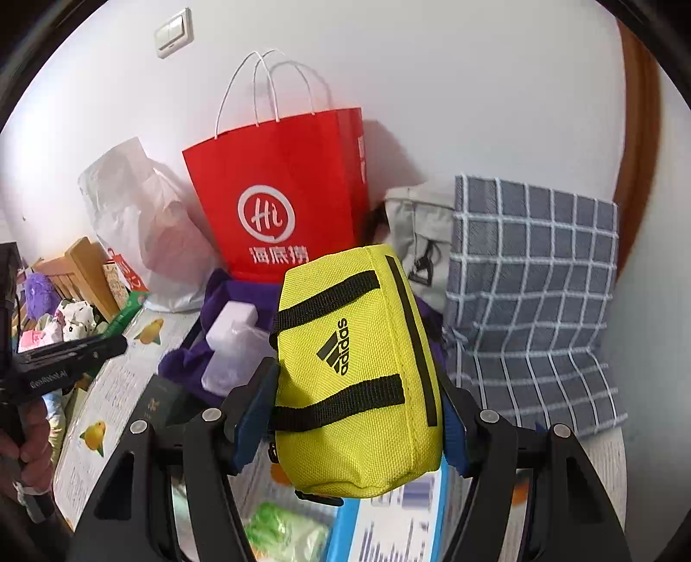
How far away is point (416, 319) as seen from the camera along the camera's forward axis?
4.28 inches

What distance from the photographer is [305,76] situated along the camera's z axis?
0.288 metres

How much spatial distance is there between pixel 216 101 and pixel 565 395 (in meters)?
0.666

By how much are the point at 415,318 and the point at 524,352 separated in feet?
0.925

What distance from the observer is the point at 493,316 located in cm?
27.6

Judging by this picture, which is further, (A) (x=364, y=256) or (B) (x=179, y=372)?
(B) (x=179, y=372)

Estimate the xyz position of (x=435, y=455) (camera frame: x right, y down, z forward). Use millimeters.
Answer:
(29, 55, 75)

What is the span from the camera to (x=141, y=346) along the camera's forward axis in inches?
14.91

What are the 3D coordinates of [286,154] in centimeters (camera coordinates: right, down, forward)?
(-7.4, -15.9, 26.8)

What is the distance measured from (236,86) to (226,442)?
46.7cm

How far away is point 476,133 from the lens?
30.8 cm

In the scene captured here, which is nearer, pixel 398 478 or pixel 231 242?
pixel 398 478

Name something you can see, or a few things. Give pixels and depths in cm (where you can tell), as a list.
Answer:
- grey checked cushion (531, 294): 25.9 cm
- green packet (281, 532)
- yellow pouch (359, 372): 9.6 cm
- dark box (162, 402): 23.5 cm

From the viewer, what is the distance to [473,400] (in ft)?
0.268

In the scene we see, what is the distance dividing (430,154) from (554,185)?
0.224 metres

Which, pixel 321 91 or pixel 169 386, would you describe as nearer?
pixel 169 386

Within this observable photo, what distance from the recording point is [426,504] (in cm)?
15.7

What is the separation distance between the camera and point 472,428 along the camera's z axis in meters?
0.069
